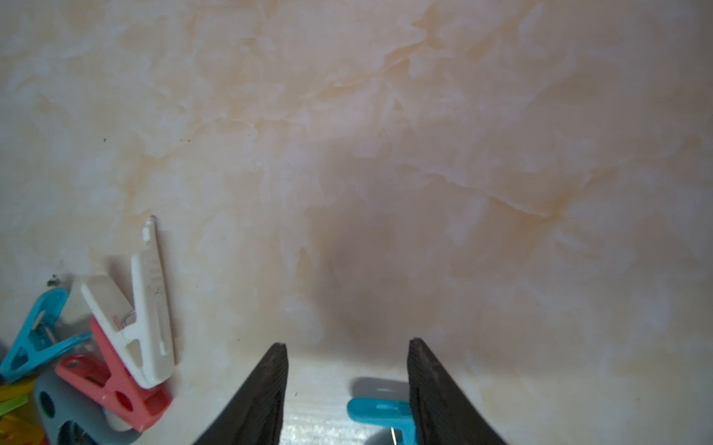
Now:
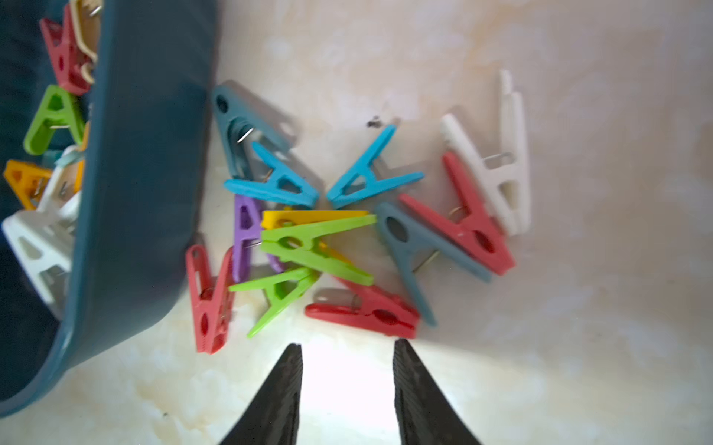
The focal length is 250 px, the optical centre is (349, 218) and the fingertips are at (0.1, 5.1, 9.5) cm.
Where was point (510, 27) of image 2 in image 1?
[155, 177]
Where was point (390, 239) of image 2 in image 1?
[42, 415]
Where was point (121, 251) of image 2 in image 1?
out of view
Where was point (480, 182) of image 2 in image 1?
[112, 344]
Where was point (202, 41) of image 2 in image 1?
out of view
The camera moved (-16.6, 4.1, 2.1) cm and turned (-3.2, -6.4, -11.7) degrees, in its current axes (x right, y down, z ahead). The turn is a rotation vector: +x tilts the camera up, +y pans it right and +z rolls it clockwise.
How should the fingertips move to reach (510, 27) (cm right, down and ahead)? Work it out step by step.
Same point in image 1: (155, 177)
Lens distortion: small
With the camera's turn undone = (155, 177) rotated by (3.2, 6.4, 11.7) degrees = (206, 132)
Shift in x = 206 - 510 = -304 px
Pixels from centre = 206 - 349 = -143 px
Depth = (focal length * move right - pixels from centre * move ahead) / shift = (250 * (-16.6) - (-143) * 2.1) / (-304) = (-4150 - (-300.3)) / (-304) = -3849.7 / (-304) = 12.7 cm
Right of the camera ~ 8.2 cm
Down from the camera ~ -9.0 cm
From the fingertips = (right, down, depth) - fingertips = (8.2, -9.0, 12.7) - (0.1, 5.1, 9.5) = (8.1, -14.1, 3.2) cm
Between the fingers? no
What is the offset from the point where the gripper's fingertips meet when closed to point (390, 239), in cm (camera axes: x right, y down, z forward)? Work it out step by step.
Same point in image 1: (42, 415)
Lens distortion: small
With the camera's turn undone = (42, 415) rotated by (3.2, 6.4, 11.7) degrees = (86, 319)
Shift in x = 86 - 390 = -304 px
Pixels from centre = 86 - 349 = -263 px
Depth = (focal length * move right - pixels from centre * move ahead) / shift = (250 * (-16.6) - (-263) * 2.1) / (-304) = (-4150 - (-552.3)) / (-304) = -3597.7 / (-304) = 11.8 cm
Right of the camera = (x - centre x) * depth / focal length = (390 - 349) * 11.8 / 250 = 1.9 cm
Down from the camera = (y - centre y) * depth / focal length = (239 - 218) * 11.8 / 250 = 1.0 cm
From the fingertips = (right, down, depth) - fingertips = (1.9, 1.0, 11.8) - (0.1, 5.1, 9.5) = (1.8, -4.1, 2.3) cm
Between the fingers? no
